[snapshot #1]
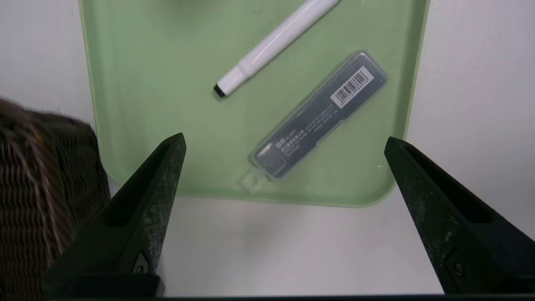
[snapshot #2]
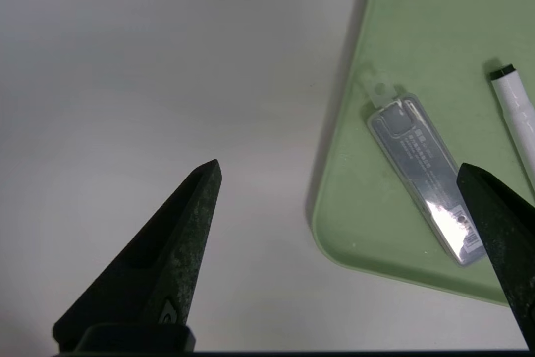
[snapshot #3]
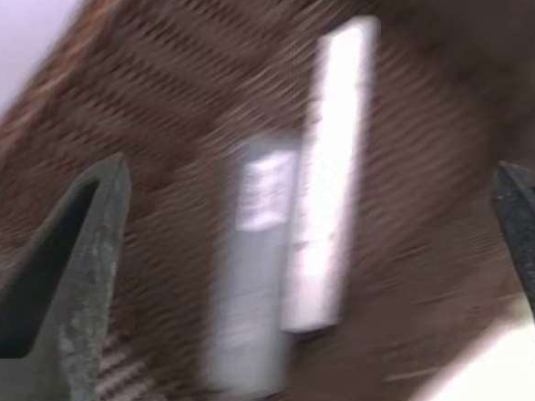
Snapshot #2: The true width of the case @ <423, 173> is 3.7 centimetres.
